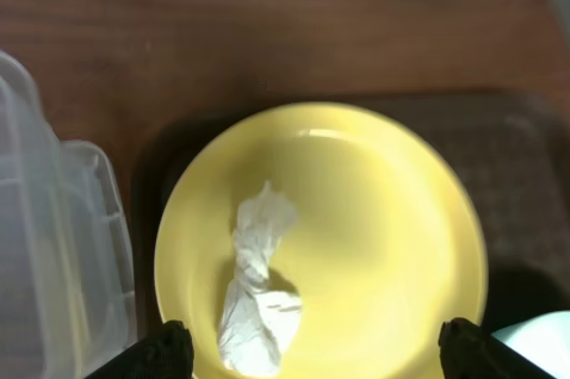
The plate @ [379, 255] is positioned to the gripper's right.
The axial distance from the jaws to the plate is 133 mm.
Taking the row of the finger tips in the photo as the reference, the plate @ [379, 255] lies above it.
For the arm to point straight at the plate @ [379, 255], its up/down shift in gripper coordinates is 64 mm down.
